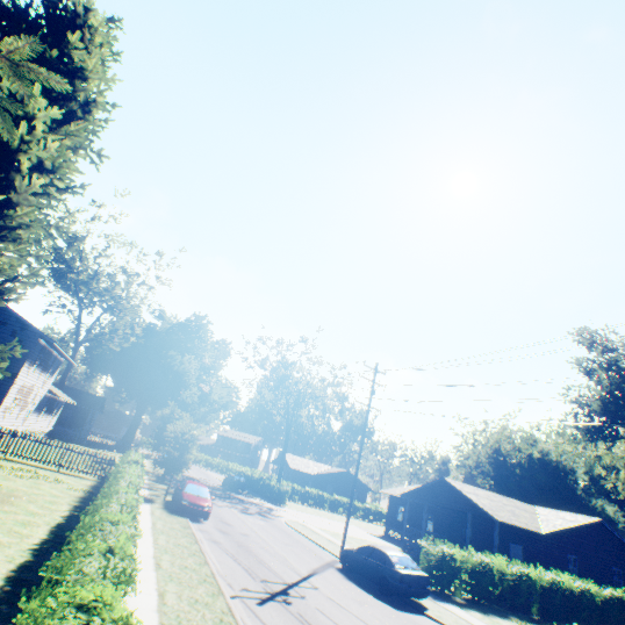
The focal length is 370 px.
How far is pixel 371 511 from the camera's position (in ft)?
192

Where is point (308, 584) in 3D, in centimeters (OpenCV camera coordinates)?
(-21, 1051, 1414)

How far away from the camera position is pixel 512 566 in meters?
21.9

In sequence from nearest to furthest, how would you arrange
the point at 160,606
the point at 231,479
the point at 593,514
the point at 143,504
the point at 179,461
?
the point at 160,606 → the point at 143,504 → the point at 179,461 → the point at 231,479 → the point at 593,514

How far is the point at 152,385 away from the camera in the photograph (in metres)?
62.5

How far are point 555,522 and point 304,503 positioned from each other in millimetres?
35780

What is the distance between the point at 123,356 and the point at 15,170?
54.0 metres

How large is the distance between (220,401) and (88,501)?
185 feet

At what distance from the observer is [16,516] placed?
11.9 metres

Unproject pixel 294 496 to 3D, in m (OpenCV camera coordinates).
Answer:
(-2.87, 27.38, 54.55)

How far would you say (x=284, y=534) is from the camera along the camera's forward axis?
23564 mm

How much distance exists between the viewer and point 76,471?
2336 centimetres

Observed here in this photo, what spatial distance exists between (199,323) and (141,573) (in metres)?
68.8

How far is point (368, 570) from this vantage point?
56.2 ft

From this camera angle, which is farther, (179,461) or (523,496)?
(523,496)

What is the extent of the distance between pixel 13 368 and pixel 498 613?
34571mm

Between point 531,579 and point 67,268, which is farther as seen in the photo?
point 67,268

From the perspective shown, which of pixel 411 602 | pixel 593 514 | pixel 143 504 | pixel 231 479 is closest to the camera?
pixel 411 602

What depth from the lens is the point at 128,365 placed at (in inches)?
2355

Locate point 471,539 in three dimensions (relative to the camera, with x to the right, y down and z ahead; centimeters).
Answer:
(1412, 2049, 3385)

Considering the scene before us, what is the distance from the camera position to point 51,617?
143 inches

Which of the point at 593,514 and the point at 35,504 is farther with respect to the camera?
the point at 593,514

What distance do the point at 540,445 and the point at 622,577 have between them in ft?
93.8
